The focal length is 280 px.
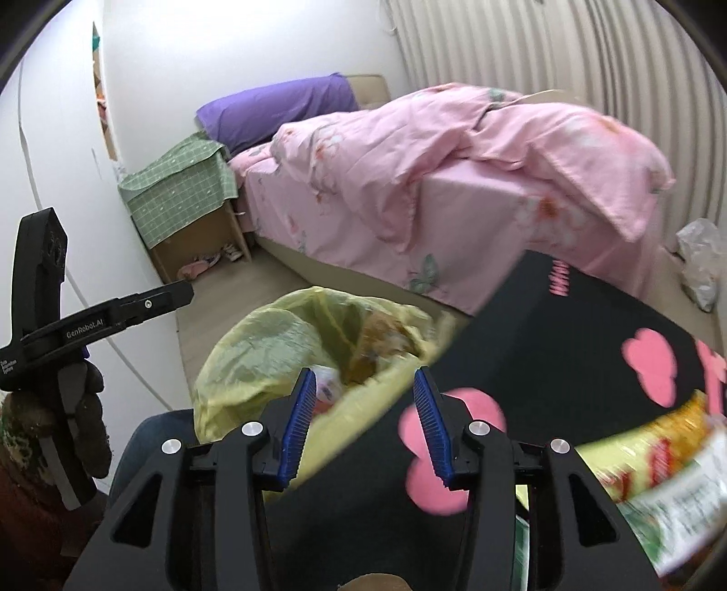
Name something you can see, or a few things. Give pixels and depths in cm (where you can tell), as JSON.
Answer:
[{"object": "green checked cloth", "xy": [182, 196], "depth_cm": 119.1}, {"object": "white plastic bag", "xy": [702, 259]}]

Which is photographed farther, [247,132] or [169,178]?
[247,132]

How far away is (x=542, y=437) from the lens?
14.2cm

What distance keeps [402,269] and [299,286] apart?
77.8cm

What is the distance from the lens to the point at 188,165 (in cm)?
111.7

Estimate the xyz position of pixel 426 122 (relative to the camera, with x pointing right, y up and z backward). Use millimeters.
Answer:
(112, 323, -413)

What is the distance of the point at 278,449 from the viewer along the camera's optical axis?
0.071m

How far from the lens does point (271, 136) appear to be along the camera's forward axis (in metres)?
1.486

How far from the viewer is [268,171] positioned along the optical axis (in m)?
1.004

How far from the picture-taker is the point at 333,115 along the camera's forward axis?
0.708 m

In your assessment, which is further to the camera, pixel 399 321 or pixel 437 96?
pixel 437 96

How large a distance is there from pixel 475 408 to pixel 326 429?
0.100 metres

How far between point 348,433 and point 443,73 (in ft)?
8.670

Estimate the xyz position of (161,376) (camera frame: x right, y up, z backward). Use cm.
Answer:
(-62.9, -22.1, -69.1)

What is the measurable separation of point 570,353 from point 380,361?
173 millimetres

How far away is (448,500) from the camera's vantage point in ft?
0.415

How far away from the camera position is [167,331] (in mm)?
1022

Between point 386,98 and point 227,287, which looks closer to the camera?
point 227,287
